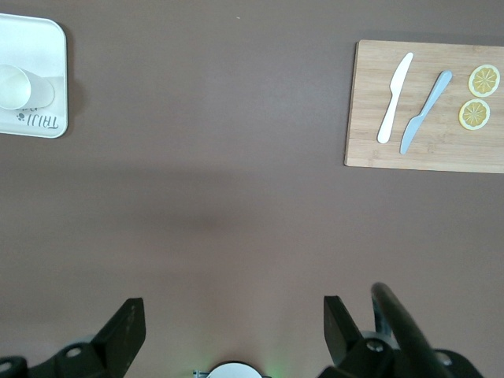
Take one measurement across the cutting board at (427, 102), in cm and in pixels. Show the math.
True size: about 23.7 cm
Edge pixels: (424, 169), (430, 43)
Size in pixels = sqrt((430 - 424)^2 + (169 - 43)^2) = 126 px
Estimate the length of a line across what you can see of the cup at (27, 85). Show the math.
True size: about 6.6 cm
Edge pixels: (27, 71), (27, 107)
Size in pixels = 107 - 71 = 36 px
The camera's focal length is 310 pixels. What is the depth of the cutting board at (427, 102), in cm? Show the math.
Depth = focal length * true size / size in pixels = 310 * 23.7 / 126 = 58.3 cm
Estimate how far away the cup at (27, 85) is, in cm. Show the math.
Depth = focal length * true size / size in pixels = 310 * 6.6 / 36 = 56.8 cm
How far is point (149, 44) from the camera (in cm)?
57.9
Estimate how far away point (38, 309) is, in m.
0.691
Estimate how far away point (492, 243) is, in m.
0.652
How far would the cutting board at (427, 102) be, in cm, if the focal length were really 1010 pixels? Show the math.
Depth = focal length * true size / size in pixels = 1010 * 23.7 / 126 = 190.0 cm
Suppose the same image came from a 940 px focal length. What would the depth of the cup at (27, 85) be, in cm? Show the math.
Depth = focal length * true size / size in pixels = 940 * 6.6 / 36 = 172.3 cm
